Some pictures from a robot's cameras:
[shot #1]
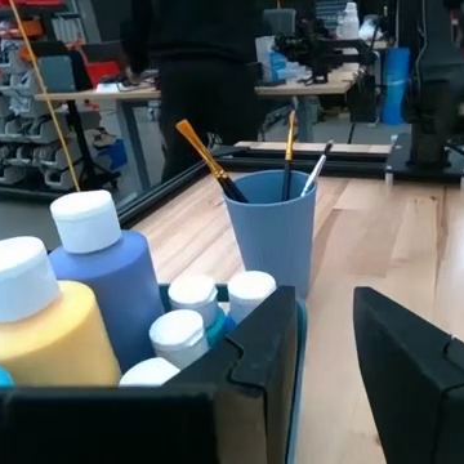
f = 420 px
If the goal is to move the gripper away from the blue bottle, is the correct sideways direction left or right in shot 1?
Right.
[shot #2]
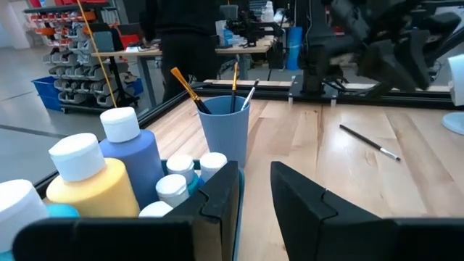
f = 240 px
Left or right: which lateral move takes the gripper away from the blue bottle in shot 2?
Right.
